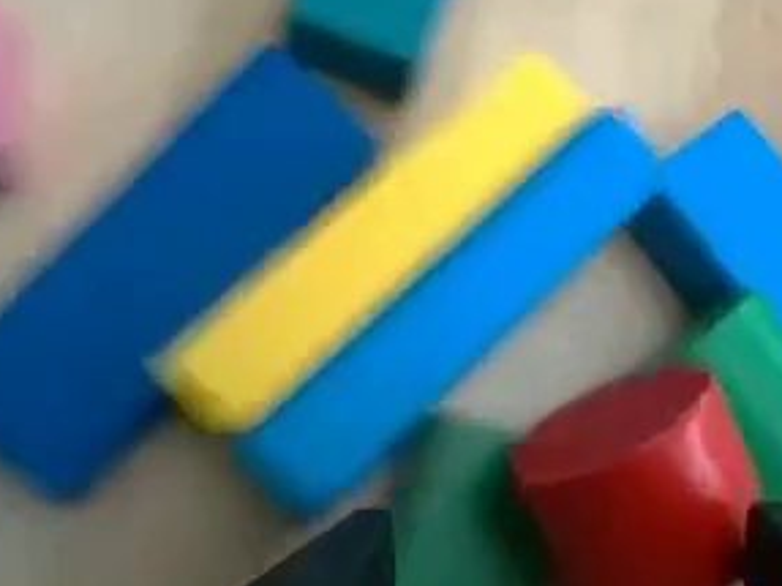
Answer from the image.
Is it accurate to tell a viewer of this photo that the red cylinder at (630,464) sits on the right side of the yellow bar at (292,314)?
yes
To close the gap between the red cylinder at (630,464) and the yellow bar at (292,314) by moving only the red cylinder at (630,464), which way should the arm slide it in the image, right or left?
left
